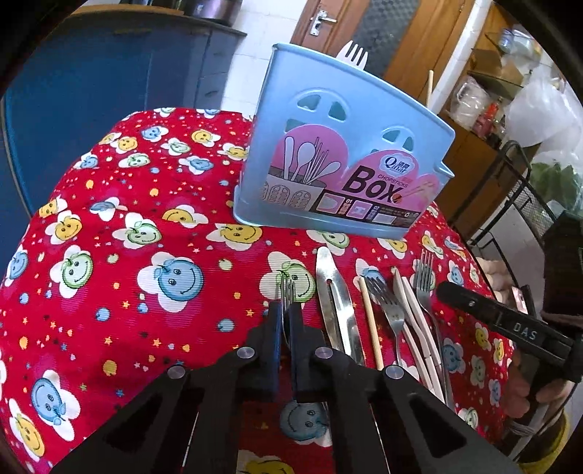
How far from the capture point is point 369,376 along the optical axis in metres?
0.07

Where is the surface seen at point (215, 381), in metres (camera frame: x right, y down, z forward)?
(-0.023, 0.043, 0.061)

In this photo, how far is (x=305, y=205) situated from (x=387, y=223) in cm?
9.0

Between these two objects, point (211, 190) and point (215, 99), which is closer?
point (211, 190)

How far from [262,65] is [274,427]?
1.45m

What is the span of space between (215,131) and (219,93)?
3.621 ft

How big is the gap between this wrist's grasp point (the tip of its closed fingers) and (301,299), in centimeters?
1.6

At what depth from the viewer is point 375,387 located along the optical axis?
0.06m

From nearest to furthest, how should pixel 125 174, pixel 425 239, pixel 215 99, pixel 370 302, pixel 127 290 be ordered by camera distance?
pixel 127 290 < pixel 370 302 < pixel 125 174 < pixel 425 239 < pixel 215 99

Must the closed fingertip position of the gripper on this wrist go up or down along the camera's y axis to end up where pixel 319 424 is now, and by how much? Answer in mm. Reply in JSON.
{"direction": "down", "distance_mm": 60}

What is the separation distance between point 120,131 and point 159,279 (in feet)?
0.91

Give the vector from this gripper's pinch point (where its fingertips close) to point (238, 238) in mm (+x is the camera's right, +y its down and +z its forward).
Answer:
(-33, -43, 22)

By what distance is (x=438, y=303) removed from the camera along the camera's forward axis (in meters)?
0.19

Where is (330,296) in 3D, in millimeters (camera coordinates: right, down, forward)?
(29, 30, 144)

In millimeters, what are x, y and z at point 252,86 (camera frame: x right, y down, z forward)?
(-204, -967, 1067)

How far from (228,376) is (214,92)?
1323 mm

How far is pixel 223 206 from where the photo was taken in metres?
0.19

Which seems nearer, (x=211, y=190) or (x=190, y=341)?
(x=190, y=341)

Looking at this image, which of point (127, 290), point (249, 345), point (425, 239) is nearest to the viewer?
point (249, 345)

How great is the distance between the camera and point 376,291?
164 millimetres

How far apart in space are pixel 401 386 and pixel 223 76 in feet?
4.61

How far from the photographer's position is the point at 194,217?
17.5cm

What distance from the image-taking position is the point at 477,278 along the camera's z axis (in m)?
0.25

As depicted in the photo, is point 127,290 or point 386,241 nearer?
point 127,290

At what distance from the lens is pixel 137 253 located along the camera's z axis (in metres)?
0.12

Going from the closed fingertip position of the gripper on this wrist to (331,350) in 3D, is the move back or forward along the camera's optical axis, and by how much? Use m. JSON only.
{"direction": "back", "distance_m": 0.052}

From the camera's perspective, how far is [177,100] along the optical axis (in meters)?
0.67
